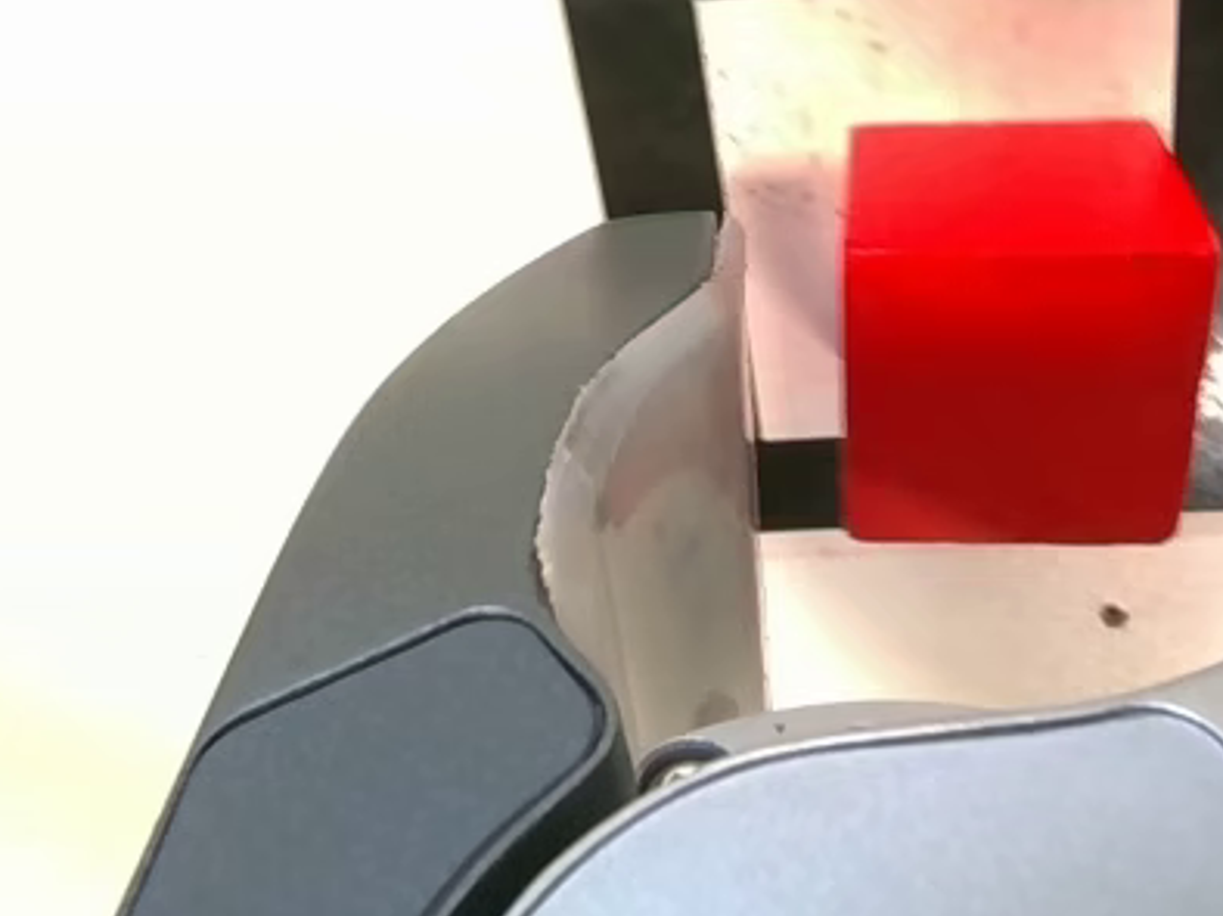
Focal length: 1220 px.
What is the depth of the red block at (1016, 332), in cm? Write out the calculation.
Physical size ≈ 3.7 cm
Opposite edges: (845, 332), (1209, 332)
Size in the image = 1209 − 845 = 364 px
Depth = focal length × physical size / size in the image = 1220 × 3.7 / 364 = 12.4 cm
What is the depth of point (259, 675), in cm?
7.3
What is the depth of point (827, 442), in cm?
18.5
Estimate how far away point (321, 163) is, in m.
0.17
